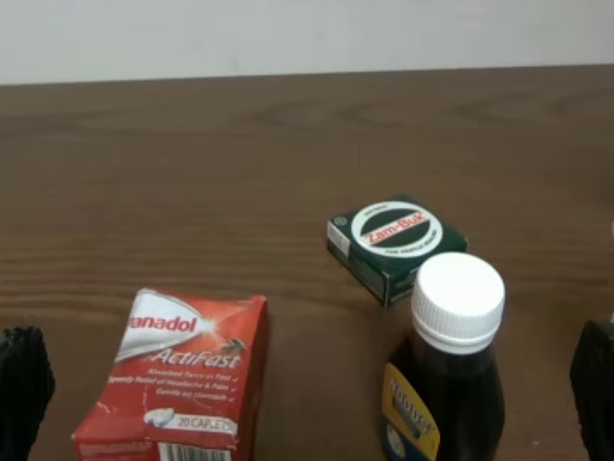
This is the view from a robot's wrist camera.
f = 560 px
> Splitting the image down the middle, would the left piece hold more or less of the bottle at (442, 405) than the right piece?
less
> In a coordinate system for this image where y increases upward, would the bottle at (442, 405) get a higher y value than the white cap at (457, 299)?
no
